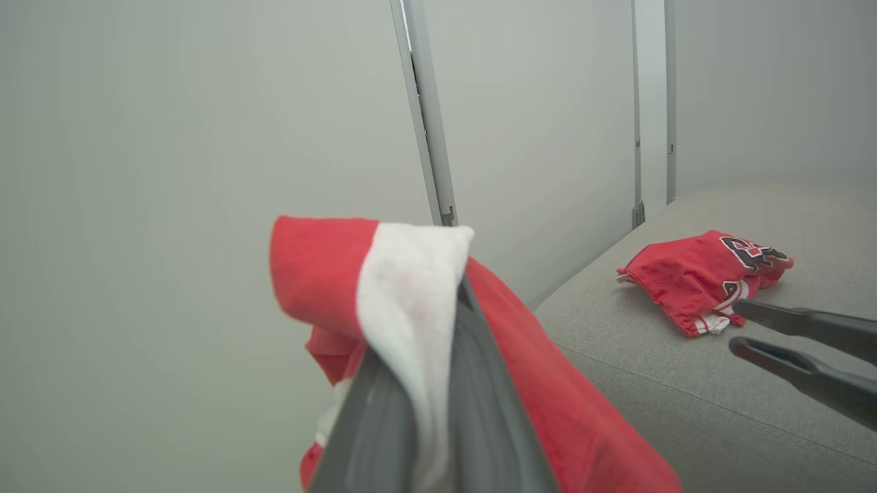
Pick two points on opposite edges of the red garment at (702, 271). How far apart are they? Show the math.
Actual span ≈ 14.3 cm
Opposite edges: (666, 313), (734, 236)
Span in the image = sqrt((734 - 666)^2 + (313 - 236)^2) = 103 px
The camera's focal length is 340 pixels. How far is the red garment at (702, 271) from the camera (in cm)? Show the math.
Distance = focal length * actual span / span in the image = 340 * 14.3 / 103 = 47.2 cm
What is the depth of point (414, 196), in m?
0.723
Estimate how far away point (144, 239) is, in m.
0.433
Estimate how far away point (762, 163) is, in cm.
118.7
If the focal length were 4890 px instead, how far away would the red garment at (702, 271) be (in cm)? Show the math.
Distance = focal length * actual span / span in the image = 4890 * 14.3 / 103 = 678.9 cm
